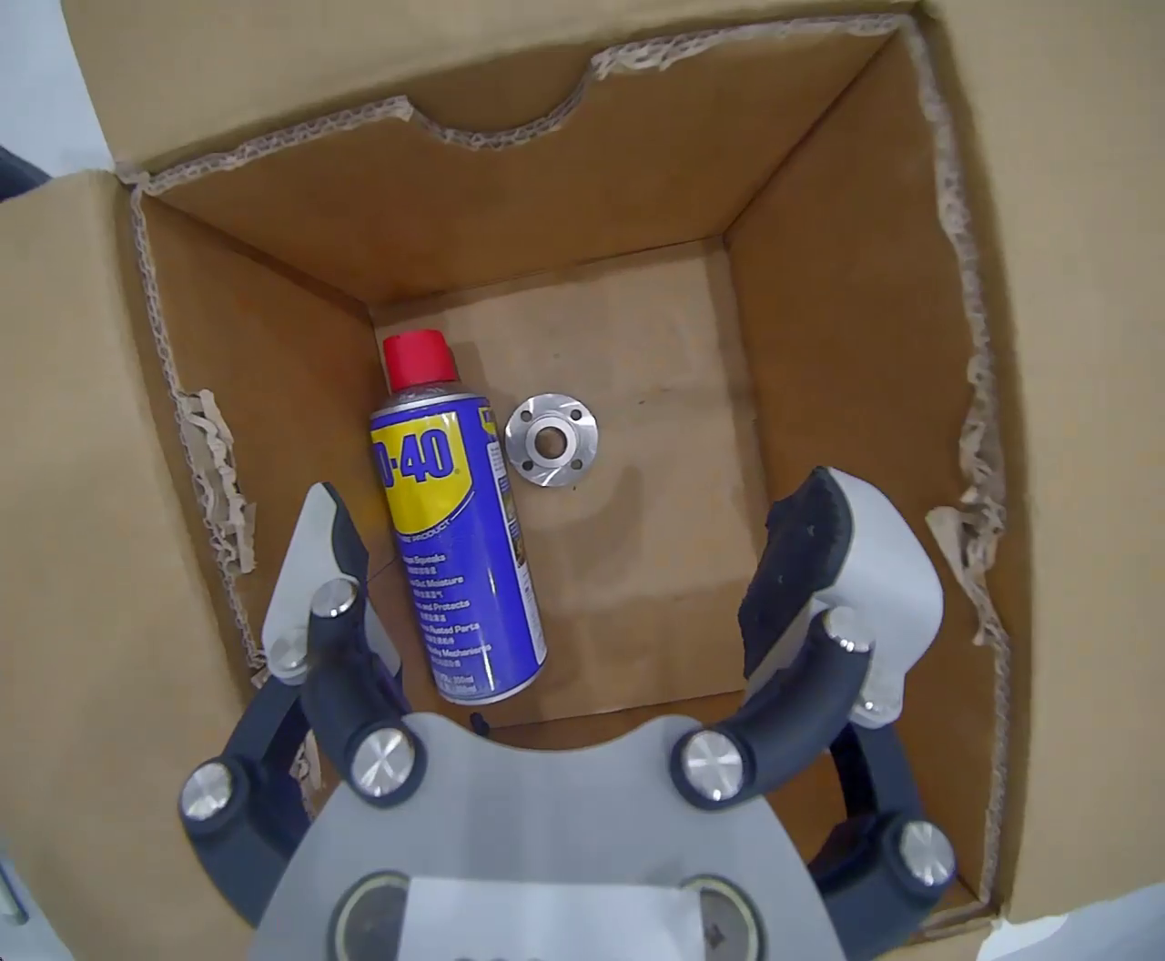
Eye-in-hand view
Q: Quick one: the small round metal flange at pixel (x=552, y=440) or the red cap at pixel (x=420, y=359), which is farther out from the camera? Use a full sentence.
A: Ranking the red cap at pixel (x=420, y=359) and the small round metal flange at pixel (x=552, y=440) by depth, the farther comes out as the small round metal flange.
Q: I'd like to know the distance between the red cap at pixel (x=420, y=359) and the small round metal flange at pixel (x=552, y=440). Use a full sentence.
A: Between the red cap at pixel (x=420, y=359) and the small round metal flange at pixel (x=552, y=440), the distance is 3.4 in.
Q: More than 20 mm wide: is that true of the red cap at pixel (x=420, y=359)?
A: yep
